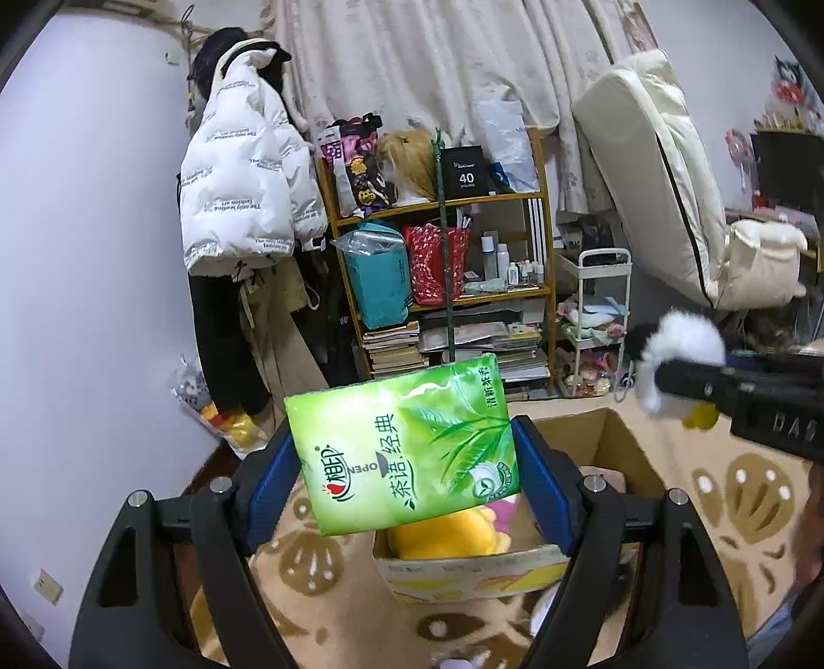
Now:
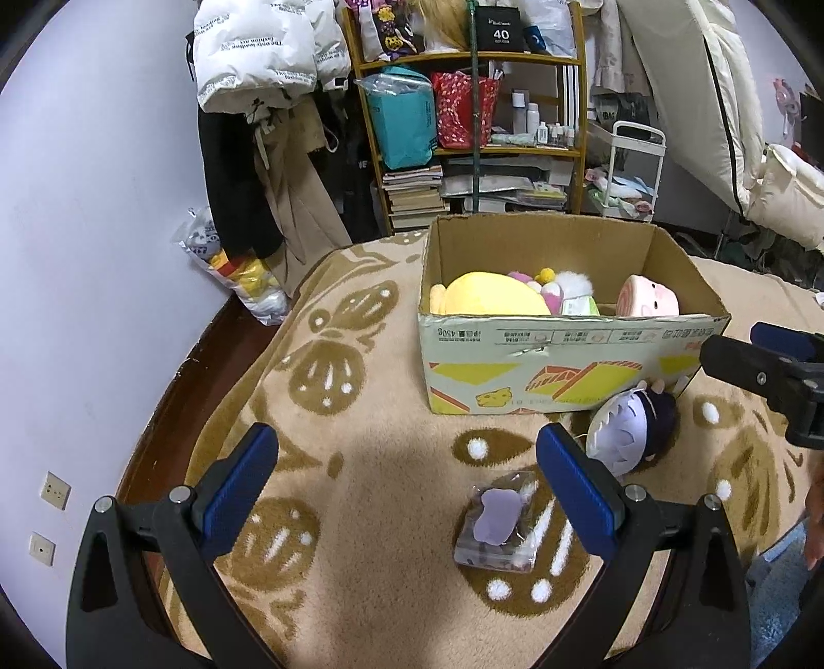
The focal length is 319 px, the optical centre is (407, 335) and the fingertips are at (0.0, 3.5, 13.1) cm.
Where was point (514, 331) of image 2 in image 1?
[450, 566]
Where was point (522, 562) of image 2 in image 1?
out of view
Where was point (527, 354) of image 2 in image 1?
[466, 574]
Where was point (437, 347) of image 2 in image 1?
[390, 574]
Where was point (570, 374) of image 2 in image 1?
[510, 578]
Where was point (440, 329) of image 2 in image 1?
[390, 566]
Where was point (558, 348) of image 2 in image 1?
[493, 569]
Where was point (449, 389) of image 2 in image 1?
[408, 592]
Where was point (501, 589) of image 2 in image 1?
out of view
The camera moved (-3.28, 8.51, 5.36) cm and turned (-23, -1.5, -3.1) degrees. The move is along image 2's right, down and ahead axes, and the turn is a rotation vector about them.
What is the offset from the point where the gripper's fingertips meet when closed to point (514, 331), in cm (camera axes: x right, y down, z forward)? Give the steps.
Same point in image 1: (450, 566)
Lens distortion: too large to triangulate
Depth by eye ≈ 17.8 cm
Right of the camera ≈ 6.2 cm
Down from the camera ≈ -0.2 cm
Offset = (right, down, depth) - fingertips = (6.2, -0.2, 17.8) - (0.0, 3.5, 13.1) = (6.2, -3.7, 4.7) cm
Between the fingers? no
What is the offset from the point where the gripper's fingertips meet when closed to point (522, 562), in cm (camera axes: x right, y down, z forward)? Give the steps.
Same point in image 1: out of view, so can't triangulate
Depth by eye ≈ 16.6 cm
Right of the camera ≈ 7.9 cm
Down from the camera ≈ 15.5 cm
Offset = (right, down, depth) - fingertips = (7.9, 15.5, 16.6) - (0.0, 3.5, 13.1) = (7.9, 12.0, 3.5) cm
Between the fingers? no
